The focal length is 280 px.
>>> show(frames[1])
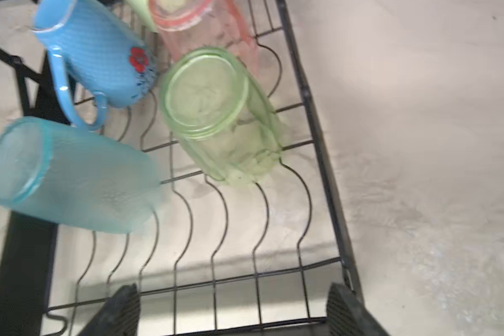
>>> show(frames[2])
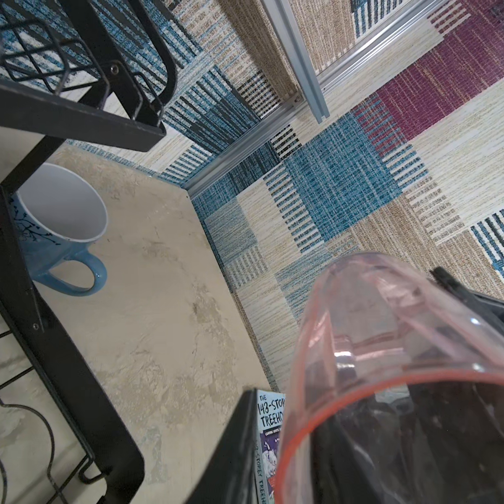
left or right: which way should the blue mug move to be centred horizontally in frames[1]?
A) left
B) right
B) right

